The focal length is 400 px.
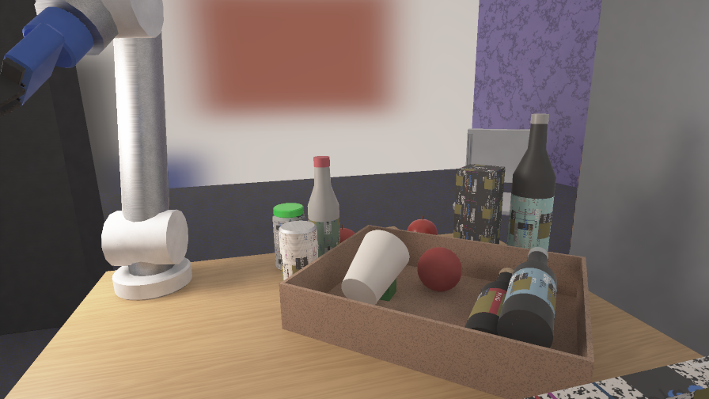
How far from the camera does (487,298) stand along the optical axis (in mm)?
560

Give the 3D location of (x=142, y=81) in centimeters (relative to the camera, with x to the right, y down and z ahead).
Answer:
(-36.5, -20.3, 68.9)

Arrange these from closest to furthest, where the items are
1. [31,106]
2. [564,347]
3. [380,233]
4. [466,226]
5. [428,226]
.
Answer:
[564,347]
[380,233]
[466,226]
[428,226]
[31,106]

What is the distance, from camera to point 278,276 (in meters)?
0.780

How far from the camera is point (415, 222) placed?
900 millimetres

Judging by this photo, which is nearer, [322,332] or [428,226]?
[322,332]

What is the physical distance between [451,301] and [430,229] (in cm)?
23.9

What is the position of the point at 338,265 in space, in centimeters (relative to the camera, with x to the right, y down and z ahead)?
(-3.0, 12.1, 73.1)

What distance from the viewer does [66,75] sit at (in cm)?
186.1

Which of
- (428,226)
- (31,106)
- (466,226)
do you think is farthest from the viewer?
(31,106)

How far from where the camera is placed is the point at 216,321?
627 millimetres

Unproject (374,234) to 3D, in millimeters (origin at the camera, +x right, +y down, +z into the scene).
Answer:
(33, 57, 651)

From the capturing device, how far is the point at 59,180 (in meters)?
1.783

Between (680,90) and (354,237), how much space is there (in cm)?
72.3

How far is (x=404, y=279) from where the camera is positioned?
75.4 cm

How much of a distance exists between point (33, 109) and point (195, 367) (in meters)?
1.752

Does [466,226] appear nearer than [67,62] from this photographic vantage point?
No

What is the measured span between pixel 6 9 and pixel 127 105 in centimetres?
147.4

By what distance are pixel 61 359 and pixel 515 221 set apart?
76.5cm

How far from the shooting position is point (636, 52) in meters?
0.891

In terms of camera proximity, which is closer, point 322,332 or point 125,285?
point 322,332

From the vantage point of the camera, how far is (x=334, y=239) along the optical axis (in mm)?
754

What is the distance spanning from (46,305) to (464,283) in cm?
206.3
